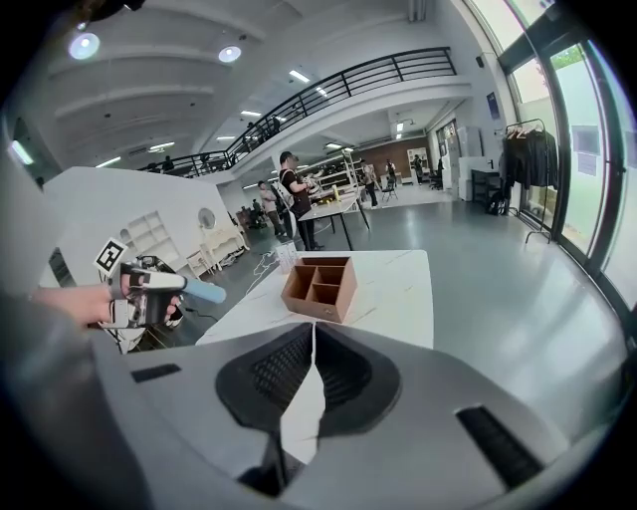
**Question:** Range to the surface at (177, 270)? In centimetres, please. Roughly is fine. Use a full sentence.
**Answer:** In this image, the depth of the surface at (177, 270) is roughly 251 cm.

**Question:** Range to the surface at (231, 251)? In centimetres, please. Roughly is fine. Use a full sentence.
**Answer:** In this image, the depth of the surface at (231, 251) is roughly 388 cm.

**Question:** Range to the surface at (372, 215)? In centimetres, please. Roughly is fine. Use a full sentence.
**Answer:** In this image, the depth of the surface at (372, 215) is roughly 363 cm.

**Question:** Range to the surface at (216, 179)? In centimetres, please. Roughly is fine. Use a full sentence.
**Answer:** In this image, the depth of the surface at (216, 179) is roughly 466 cm.

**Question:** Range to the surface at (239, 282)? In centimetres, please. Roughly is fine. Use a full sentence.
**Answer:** In this image, the depth of the surface at (239, 282) is roughly 251 cm.

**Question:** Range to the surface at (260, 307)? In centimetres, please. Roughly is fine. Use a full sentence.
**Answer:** In this image, the depth of the surface at (260, 307) is roughly 55 cm.

